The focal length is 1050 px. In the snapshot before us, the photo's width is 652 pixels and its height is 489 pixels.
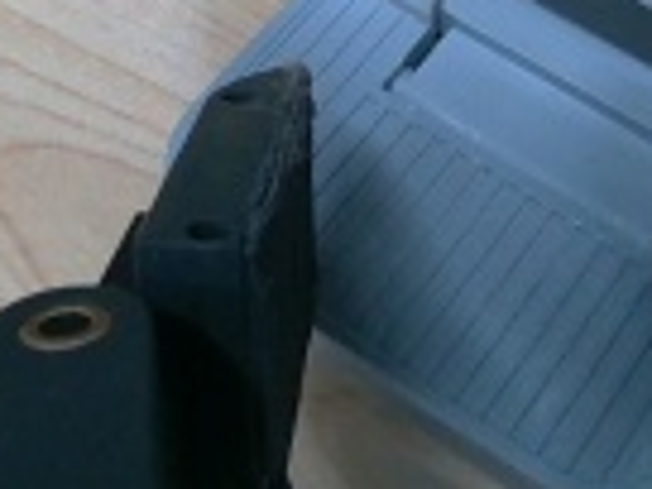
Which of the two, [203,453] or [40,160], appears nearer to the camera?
[203,453]

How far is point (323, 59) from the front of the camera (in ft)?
0.405

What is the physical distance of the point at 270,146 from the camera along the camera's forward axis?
0.083 m

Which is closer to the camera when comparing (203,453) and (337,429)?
(203,453)

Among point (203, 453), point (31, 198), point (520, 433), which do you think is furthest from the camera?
point (31, 198)

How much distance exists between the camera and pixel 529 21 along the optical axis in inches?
4.72

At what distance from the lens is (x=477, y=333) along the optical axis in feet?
0.365

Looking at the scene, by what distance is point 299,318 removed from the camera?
0.088 meters

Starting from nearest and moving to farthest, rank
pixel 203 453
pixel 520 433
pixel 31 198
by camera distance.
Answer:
pixel 203 453 → pixel 520 433 → pixel 31 198

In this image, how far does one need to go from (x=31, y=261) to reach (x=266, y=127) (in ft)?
0.169

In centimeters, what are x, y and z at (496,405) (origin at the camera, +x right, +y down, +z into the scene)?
(1.8, 1.6, 10.8)

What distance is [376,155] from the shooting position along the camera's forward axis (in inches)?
4.68

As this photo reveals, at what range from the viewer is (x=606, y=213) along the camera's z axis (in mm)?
114

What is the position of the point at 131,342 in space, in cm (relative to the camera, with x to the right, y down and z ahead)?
(-1.2, 0.6, 6.8)

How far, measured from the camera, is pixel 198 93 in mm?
135

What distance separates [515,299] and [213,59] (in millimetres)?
53

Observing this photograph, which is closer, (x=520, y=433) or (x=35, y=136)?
(x=520, y=433)

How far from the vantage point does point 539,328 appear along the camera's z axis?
0.364ft

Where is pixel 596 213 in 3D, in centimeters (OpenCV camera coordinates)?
(3.0, -0.3, 11.4)

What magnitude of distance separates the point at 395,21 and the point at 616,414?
52 mm

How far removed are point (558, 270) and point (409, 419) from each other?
0.075ft

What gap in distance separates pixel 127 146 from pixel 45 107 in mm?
13

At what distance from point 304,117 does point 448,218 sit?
30mm
